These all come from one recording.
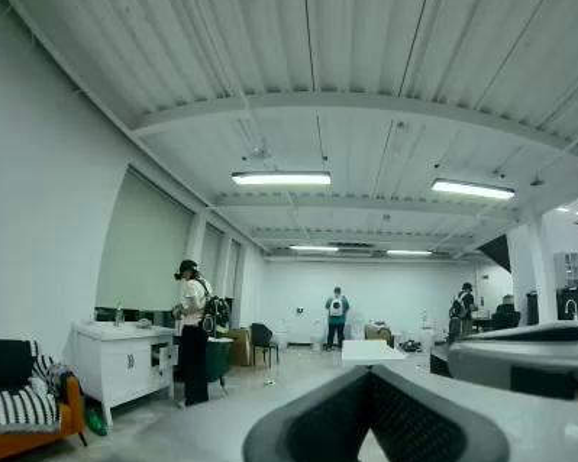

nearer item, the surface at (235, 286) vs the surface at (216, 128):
surface at (216, 128)
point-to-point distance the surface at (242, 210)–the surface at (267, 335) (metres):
2.23
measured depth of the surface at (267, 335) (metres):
3.48
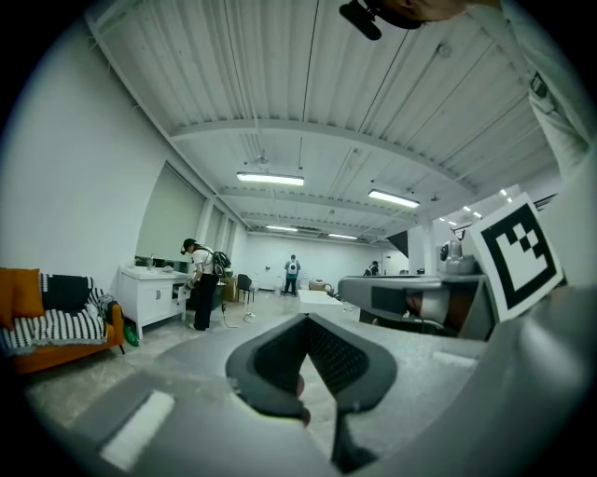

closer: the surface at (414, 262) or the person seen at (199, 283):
person seen at (199, 283)
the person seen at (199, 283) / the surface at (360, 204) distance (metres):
3.53
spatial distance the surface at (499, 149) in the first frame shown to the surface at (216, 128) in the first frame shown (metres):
2.98
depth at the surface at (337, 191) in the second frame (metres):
2.83
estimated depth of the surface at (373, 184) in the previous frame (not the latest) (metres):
2.82
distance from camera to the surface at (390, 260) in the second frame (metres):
5.07
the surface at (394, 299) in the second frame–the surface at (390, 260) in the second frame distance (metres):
6.08
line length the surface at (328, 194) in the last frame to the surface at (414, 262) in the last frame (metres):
3.04
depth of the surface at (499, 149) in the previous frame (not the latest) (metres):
1.55
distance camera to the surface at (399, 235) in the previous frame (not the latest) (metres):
4.22
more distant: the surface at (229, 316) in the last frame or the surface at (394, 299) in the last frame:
surface at (229, 316) in the last frame
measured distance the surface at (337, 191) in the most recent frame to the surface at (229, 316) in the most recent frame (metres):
3.31
